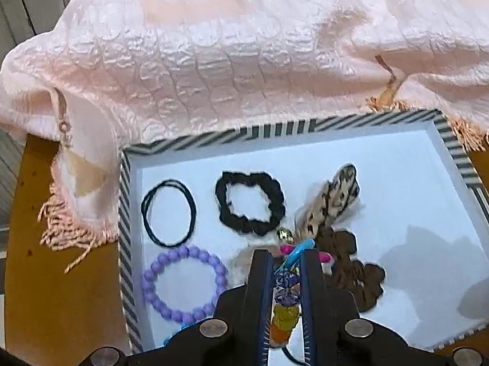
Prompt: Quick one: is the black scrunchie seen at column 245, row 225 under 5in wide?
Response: yes

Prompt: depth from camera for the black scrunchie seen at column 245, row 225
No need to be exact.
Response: ~29cm

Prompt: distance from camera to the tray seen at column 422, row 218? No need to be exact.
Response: ~32cm

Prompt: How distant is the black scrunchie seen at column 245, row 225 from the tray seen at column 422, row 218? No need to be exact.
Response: ~17cm

